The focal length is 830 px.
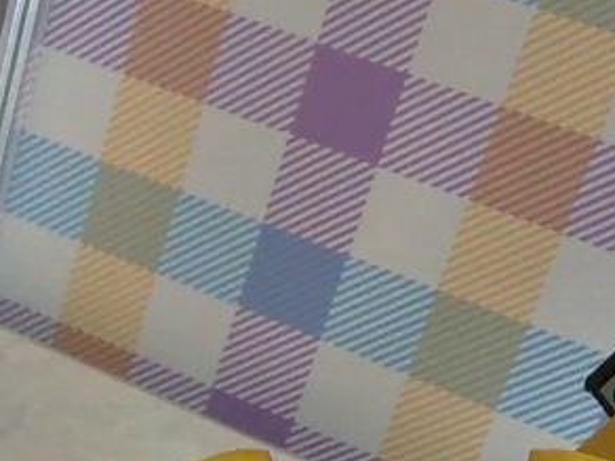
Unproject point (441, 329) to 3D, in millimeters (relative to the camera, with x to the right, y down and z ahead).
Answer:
(123, 90, 756)

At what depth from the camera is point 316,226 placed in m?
0.776

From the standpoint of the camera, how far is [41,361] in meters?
0.766

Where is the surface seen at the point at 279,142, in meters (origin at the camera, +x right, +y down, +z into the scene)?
(-0.025, -0.083, 0.773)

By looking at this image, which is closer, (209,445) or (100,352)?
(209,445)

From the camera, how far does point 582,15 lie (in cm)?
66.9

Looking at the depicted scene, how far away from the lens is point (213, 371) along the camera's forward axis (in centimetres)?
83.6

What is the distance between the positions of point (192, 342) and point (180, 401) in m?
0.064

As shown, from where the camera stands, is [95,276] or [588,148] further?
[95,276]

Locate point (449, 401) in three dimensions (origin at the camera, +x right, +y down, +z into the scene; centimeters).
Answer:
(13.2, 15.7, 76.5)

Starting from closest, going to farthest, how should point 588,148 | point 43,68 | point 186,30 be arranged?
point 588,148, point 186,30, point 43,68

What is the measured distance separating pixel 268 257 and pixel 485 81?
263 mm

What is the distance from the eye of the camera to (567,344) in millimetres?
722

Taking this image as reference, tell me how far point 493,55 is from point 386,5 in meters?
0.105

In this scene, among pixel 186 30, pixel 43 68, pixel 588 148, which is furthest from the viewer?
pixel 43 68

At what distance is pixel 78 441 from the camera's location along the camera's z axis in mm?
672

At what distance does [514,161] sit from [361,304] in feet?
0.640

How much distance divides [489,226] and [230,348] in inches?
11.09

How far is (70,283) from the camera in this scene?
86.9 centimetres

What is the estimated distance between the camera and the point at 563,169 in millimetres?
698

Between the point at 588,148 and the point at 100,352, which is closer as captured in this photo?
the point at 588,148

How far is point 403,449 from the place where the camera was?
787 millimetres

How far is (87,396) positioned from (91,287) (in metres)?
0.156
